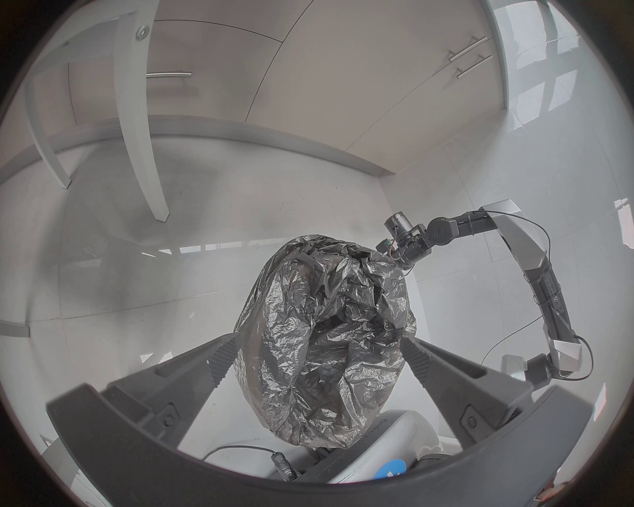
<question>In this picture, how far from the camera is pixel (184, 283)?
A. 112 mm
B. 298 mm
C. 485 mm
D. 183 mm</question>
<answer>B. 298 mm</answer>
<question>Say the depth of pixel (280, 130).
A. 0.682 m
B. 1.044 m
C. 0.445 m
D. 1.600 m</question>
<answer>C. 0.445 m</answer>
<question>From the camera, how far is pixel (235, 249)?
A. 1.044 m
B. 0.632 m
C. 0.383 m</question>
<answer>C. 0.383 m</answer>
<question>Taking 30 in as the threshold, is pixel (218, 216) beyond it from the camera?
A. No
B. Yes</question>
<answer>A. No</answer>
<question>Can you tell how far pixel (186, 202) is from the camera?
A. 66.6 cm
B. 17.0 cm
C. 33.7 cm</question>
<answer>C. 33.7 cm</answer>
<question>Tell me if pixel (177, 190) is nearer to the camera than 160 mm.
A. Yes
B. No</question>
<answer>B. No</answer>
